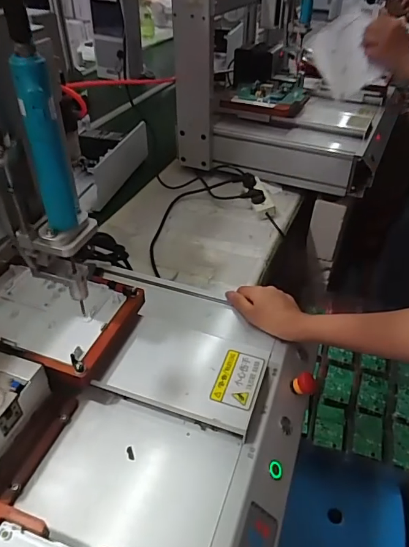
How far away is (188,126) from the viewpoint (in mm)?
1184

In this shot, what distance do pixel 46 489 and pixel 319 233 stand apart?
1017mm

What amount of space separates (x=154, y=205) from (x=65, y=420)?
738 millimetres

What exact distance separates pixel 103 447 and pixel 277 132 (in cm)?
96.3

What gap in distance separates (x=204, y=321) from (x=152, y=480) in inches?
9.31

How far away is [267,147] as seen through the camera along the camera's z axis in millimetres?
1170

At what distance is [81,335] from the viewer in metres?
0.547

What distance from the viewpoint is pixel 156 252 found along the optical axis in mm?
1018

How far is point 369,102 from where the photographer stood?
1.312 metres

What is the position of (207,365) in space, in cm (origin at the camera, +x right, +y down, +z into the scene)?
(0.5, 11.8, 55.4)

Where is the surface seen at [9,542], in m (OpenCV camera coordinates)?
(-0.165, 0.228, 0.368)

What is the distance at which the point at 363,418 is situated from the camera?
37.23 inches

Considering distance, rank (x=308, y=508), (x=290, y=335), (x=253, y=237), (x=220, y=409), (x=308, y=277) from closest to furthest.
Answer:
1. (x=220, y=409)
2. (x=290, y=335)
3. (x=308, y=508)
4. (x=253, y=237)
5. (x=308, y=277)

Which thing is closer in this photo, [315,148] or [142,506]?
[142,506]

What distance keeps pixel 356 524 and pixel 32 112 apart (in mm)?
909

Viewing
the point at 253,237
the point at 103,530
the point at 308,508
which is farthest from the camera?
the point at 253,237

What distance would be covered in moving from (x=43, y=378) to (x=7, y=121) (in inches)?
10.97

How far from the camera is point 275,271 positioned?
1.349 m

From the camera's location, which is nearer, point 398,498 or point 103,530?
point 103,530

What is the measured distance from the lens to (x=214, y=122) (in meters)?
1.314

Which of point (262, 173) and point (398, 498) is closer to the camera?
point (398, 498)

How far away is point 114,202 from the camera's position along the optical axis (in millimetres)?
1237

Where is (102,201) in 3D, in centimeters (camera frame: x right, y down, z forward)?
(-28.7, -20.4, 121.6)
